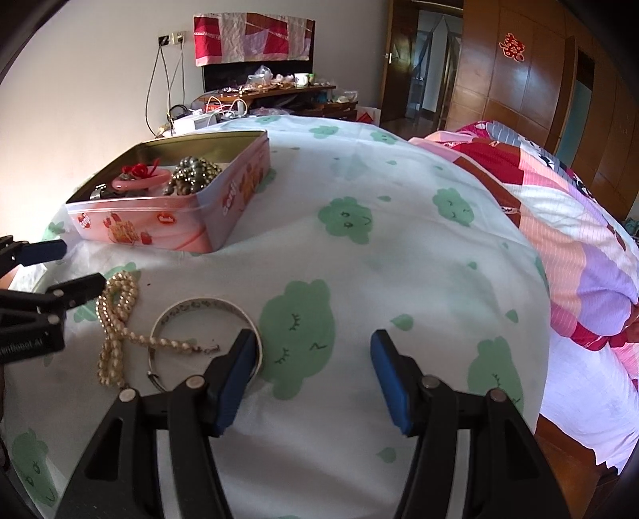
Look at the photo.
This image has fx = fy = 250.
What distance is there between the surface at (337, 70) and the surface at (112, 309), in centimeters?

about 250.5 centimeters

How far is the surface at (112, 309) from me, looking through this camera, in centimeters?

about 12.3 centimeters

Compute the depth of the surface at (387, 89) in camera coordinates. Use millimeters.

about 2334 millimeters

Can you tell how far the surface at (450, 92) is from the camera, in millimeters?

about 1935 millimeters

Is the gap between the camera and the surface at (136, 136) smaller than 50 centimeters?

nope

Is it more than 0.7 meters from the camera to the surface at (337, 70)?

yep

